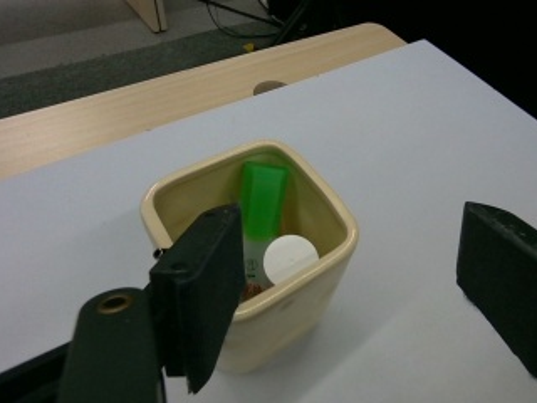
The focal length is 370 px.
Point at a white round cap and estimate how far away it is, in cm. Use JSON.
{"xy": [291, 257], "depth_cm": 17.5}
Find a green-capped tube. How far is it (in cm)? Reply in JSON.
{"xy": [262, 202], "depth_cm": 19.5}
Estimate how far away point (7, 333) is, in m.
0.22
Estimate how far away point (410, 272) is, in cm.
29.4
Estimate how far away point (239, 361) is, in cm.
19.4
